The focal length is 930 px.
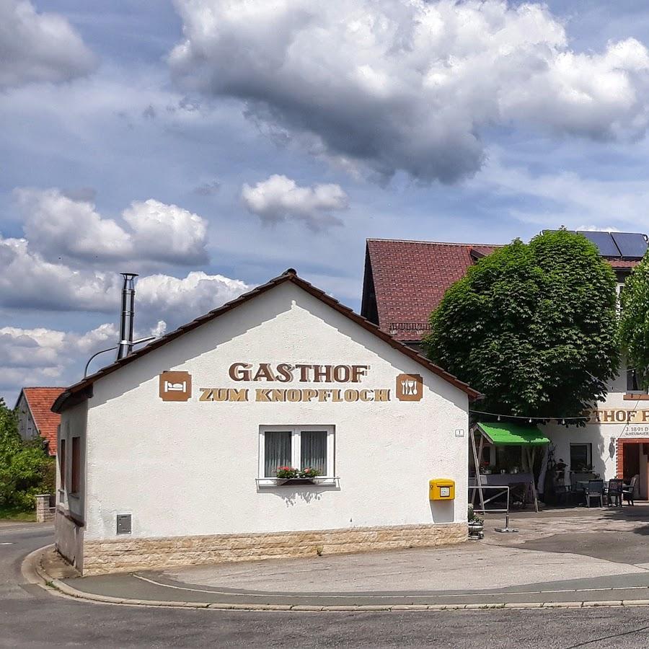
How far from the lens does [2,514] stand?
122 feet

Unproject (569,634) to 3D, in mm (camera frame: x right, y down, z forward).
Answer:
(2745, 3480, 10422)

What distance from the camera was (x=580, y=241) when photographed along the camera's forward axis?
1218 inches

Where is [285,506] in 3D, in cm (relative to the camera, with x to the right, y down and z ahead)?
(-75, 352, 1798)

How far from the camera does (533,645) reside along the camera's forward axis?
997cm

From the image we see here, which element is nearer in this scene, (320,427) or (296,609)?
(296,609)

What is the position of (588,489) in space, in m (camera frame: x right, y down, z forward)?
(8.26, 5.17, 29.05)

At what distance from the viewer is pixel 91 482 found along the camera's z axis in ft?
55.0

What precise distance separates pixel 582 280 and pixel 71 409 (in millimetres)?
17526

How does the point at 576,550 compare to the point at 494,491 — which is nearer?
the point at 576,550

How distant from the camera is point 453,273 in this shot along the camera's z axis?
1535 inches

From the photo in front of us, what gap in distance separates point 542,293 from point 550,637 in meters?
20.5

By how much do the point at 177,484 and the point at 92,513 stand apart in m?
1.59

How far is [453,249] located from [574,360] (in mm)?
12504

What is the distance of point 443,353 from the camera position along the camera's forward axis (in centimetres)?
3136

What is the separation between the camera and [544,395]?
96.2 feet

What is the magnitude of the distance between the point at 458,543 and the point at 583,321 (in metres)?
12.8

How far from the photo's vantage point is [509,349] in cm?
2947

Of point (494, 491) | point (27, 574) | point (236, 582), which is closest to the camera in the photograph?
point (236, 582)

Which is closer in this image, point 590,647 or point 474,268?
point 590,647

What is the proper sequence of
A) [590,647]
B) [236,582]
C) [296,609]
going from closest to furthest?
[590,647] < [296,609] < [236,582]

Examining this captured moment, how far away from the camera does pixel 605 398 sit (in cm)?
3216

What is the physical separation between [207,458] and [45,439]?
28.6 meters
